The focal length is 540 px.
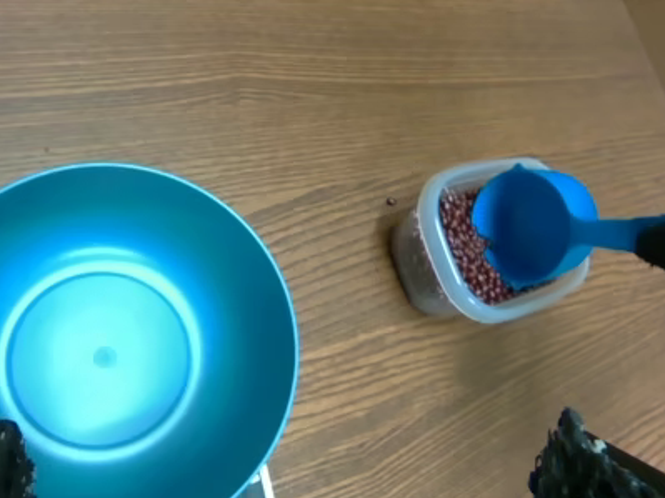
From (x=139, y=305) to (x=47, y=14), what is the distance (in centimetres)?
22.1

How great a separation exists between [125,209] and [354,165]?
0.754 ft

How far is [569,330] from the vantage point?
0.535m

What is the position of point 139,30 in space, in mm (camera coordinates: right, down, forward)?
(-143, -161, 393)

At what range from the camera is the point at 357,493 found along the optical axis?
1.227 ft

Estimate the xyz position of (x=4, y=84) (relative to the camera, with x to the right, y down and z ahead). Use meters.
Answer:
(-0.210, -0.106, 0.333)

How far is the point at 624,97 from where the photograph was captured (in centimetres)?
72.3

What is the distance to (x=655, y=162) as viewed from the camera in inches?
28.13

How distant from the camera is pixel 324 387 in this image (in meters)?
0.384

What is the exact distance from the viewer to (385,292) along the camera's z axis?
437 mm

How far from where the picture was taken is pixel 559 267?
0.391 metres

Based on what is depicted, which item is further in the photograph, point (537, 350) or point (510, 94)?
point (510, 94)

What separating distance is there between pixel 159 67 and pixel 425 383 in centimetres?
31.5

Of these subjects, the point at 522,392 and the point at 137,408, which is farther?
the point at 522,392

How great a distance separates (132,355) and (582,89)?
24.36 inches

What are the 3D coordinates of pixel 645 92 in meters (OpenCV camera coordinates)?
(0.419, -0.210, 0.756)

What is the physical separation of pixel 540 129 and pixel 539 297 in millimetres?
263

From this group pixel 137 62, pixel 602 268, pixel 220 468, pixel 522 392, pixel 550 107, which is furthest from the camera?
pixel 550 107

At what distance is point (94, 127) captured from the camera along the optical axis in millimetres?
355

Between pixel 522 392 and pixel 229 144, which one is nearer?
pixel 229 144

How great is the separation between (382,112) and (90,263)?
30.3 centimetres

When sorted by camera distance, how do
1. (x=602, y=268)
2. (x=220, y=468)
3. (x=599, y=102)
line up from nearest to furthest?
(x=220, y=468)
(x=602, y=268)
(x=599, y=102)

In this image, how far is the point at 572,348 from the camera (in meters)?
0.530
